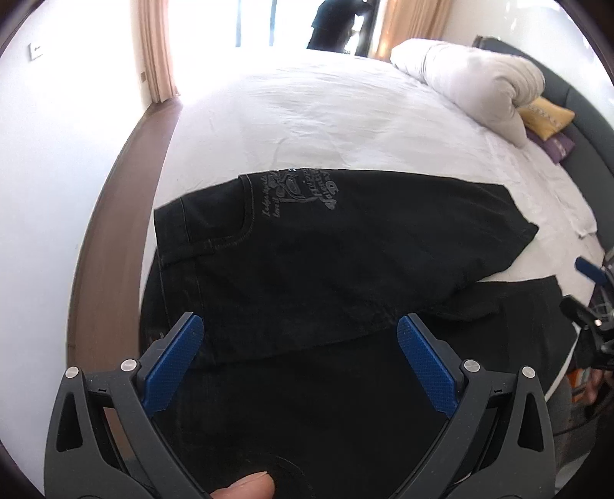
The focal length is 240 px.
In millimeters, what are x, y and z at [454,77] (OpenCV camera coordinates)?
(791, -865, 779)

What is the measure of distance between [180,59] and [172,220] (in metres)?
2.857

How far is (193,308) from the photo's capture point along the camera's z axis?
203 millimetres

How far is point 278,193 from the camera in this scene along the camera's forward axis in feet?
0.959

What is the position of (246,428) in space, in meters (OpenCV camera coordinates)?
(-0.045, 0.156, 0.158)

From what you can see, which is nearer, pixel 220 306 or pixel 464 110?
pixel 220 306

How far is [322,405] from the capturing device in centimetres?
17.9

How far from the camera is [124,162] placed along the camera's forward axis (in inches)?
59.76

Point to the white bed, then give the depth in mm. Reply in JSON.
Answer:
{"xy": [307, 115], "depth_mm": 505}

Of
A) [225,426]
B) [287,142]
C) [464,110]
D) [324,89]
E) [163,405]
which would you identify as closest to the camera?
[163,405]

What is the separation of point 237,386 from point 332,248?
176 mm

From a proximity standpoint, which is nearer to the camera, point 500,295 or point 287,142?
point 500,295

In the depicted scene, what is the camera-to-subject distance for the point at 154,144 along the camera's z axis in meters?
1.663

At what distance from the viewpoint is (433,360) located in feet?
0.254

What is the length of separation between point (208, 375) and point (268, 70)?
3.149 ft

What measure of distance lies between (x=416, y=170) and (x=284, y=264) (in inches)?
14.33

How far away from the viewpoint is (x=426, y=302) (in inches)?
9.62

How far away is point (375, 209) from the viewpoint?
31.9 centimetres
